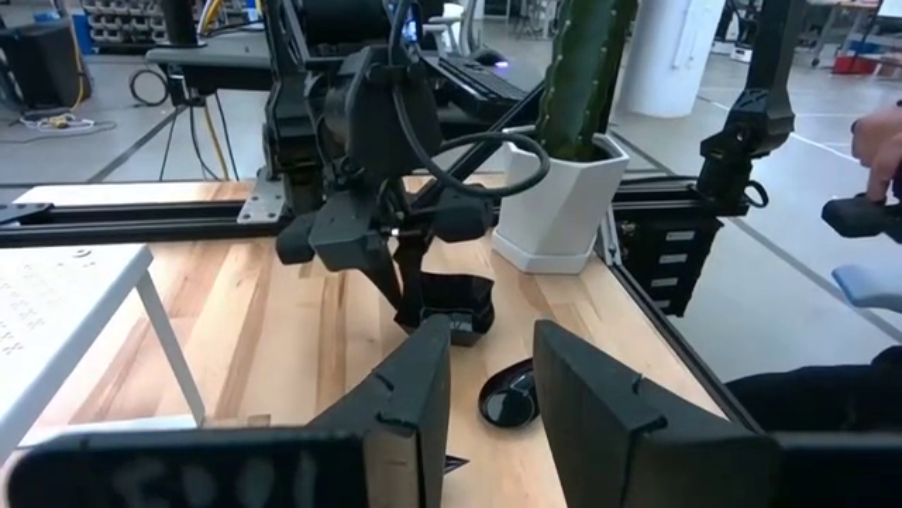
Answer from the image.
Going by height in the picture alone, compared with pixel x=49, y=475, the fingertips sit higher.
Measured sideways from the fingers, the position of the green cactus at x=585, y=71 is 11.4 centimetres right.
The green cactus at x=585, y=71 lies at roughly 43.9 centimetres from the camera.
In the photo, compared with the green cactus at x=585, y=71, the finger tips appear lower.
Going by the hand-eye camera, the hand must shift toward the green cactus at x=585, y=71 up.
